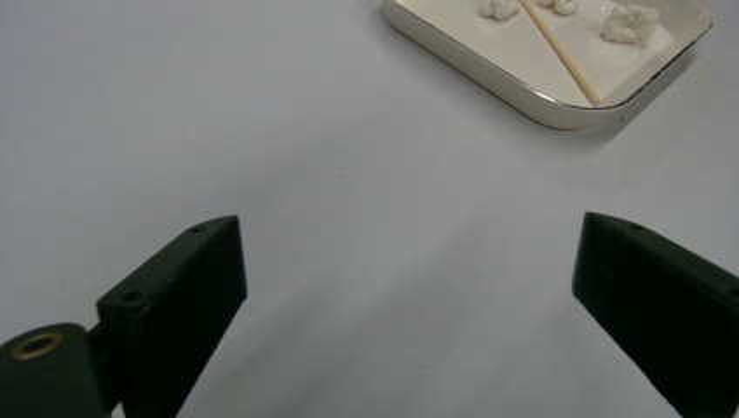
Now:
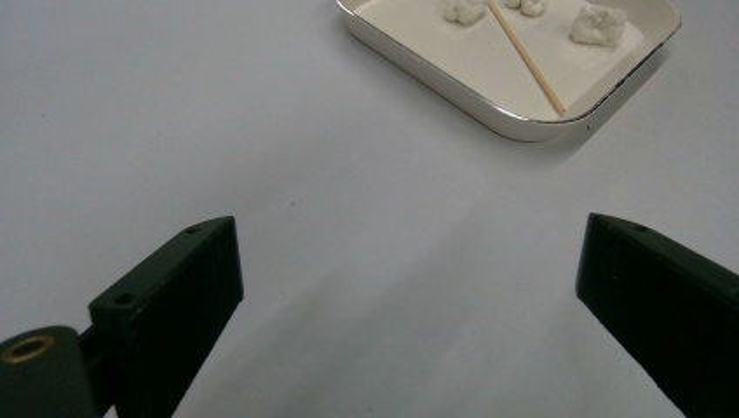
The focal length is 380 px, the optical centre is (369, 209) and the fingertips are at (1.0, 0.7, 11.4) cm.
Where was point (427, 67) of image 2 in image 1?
[469, 54]
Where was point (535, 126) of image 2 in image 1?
[573, 111]
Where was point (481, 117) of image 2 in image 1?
[519, 104]
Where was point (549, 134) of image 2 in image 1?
[585, 123]
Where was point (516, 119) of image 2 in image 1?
[554, 103]
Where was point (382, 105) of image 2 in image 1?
[422, 91]
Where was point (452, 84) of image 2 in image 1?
[492, 70]
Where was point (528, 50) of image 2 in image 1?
[562, 45]
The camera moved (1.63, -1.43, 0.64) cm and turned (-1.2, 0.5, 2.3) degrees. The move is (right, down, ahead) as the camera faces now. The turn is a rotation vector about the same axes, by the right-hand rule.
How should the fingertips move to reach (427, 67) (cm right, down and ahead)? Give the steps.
Match in image 1: (469, 54)
Lens distortion: small
With the camera's turn undone = (469, 54) rotated by (1.2, -0.5, -2.3) degrees = (460, 41)
Shift in x = 460 - 427 = 33 px
Pixels from centre = 460 - 369 = 91 px
Depth = (focal length * move right - pixels from centre * move ahead) / shift = (380 * 1.63 - 91 * 0.64) / 33 = (619.4 - 58.24) / 33 = 561.16 / 33 = 17.0 cm
Right of the camera = (x - centre x) * depth / focal length = (427 - 369) * 17.0 / 380 = 2.6 cm
Down from the camera = (y - centre y) * depth / focal length = (67 - 209) * 17.0 / 380 = -6.4 cm
From the fingertips = (right, down, depth) - fingertips = (2.6, -6.4, 17.0) - (1.0, 0.7, 11.4) = (1.6, -7.1, 5.6) cm
Between the fingers? no
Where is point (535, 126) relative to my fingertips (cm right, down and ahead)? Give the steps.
Match in image 1: (573, 111)
Lens distortion: small
With the camera's turn undone = (573, 111) rotated by (1.2, -0.5, -2.3) degrees = (566, 95)
Shift in x = 566 - 535 = 31 px
Pixels from centre = 566 - 369 = 197 px
Depth = (focal length * move right - pixels from centre * move ahead) / shift = (380 * 1.63 - 197 * 0.64) / 31 = (619.4 - 126.08) / 31 = 493.32 / 31 = 15.9 cm
Right of the camera = (x - centre x) * depth / focal length = (535 - 369) * 15.9 / 380 = 6.9 cm
Down from the camera = (y - centre y) * depth / focal length = (126 - 209) * 15.9 / 380 = -3.5 cm
From the fingertips = (right, down, depth) - fingertips = (6.9, -3.5, 15.9) - (1.0, 0.7, 11.4) = (5.9, -4.2, 4.5) cm
Between the fingers? no
